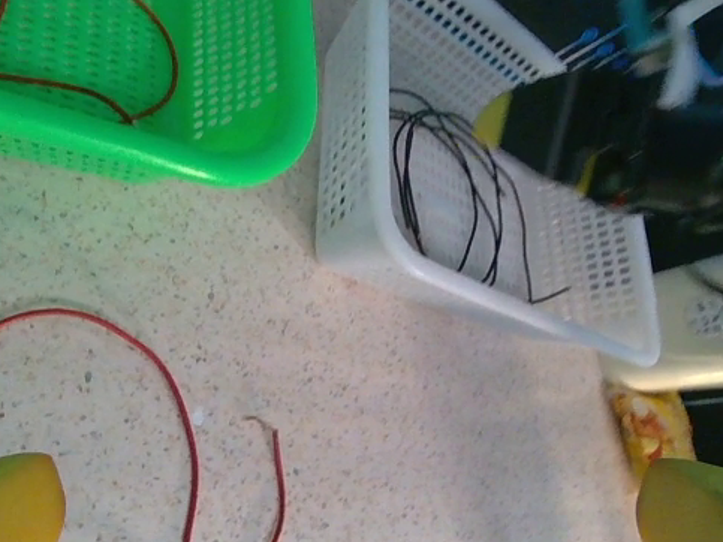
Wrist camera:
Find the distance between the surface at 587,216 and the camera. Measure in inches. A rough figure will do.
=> 23 inches
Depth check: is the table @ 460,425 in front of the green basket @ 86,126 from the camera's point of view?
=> No
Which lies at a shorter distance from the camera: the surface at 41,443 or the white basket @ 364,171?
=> The surface at 41,443
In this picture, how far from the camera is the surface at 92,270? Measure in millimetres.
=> 298 millimetres
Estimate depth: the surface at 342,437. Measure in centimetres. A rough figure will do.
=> 38 centimetres
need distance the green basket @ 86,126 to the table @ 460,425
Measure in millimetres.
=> 357 millimetres
